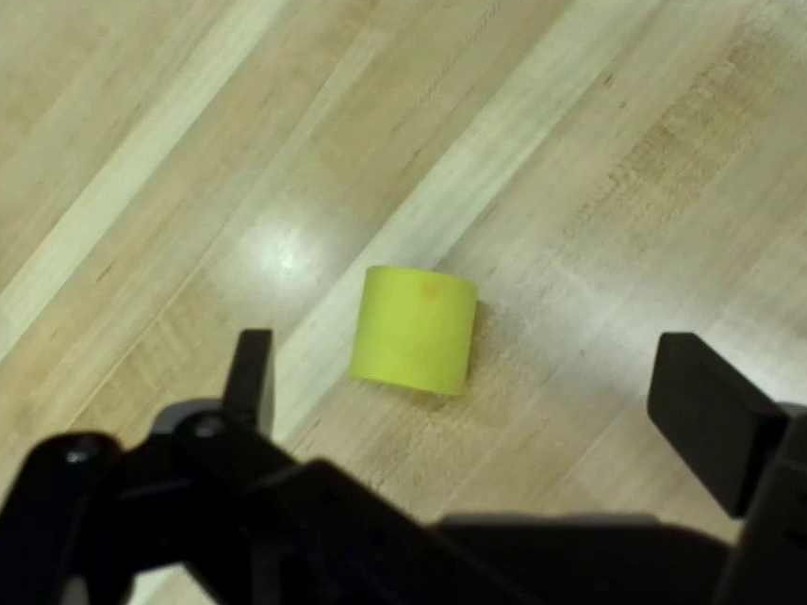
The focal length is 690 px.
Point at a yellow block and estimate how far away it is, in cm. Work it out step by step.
Position in the image: (419, 302)
Edge pixels: (405, 385), (425, 270)
Size in pixels = sqrt((425 - 405)^2 + (385 - 270)^2) = 117 px
Physical size ≈ 3.6 cm
Depth = focal length * physical size / size in pixels = 690 * 3.6 / 117 = 21.2 cm
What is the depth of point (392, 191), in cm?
26.4
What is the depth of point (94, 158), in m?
0.333
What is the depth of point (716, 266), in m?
0.214
